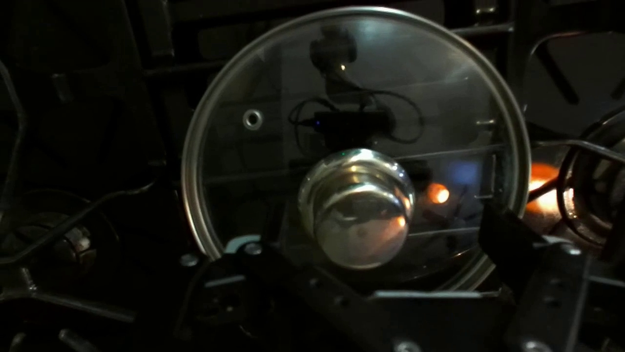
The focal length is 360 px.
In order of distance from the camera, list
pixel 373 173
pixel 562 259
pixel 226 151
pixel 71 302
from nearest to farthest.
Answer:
pixel 562 259 < pixel 373 173 < pixel 226 151 < pixel 71 302

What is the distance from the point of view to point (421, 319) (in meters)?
0.086

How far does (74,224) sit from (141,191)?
0.166 ft

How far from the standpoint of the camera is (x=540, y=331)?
73 mm

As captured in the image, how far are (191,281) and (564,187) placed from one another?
0.923 feet

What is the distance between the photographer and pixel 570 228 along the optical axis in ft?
0.916

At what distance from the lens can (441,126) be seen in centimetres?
20.4

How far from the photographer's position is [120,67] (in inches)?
8.69

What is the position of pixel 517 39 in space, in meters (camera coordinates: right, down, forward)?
(0.119, -0.081, 0.212)

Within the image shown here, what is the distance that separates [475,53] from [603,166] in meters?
0.153

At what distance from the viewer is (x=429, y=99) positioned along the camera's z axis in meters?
0.200

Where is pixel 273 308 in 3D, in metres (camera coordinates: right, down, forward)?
(-0.011, 0.036, 0.098)

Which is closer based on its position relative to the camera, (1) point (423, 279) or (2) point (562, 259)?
(2) point (562, 259)

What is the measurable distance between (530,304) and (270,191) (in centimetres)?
15.9

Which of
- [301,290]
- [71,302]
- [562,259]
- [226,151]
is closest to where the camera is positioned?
[301,290]

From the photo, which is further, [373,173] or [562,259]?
[373,173]

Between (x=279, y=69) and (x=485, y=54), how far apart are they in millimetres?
126

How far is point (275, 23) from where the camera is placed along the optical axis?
218 millimetres

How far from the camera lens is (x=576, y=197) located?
0.883ft

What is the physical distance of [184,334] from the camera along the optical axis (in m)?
0.081

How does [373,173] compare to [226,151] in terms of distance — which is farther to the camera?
[226,151]

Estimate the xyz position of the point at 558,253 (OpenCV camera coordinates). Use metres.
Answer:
(0.076, 0.024, 0.112)

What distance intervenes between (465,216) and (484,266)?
0.036 metres
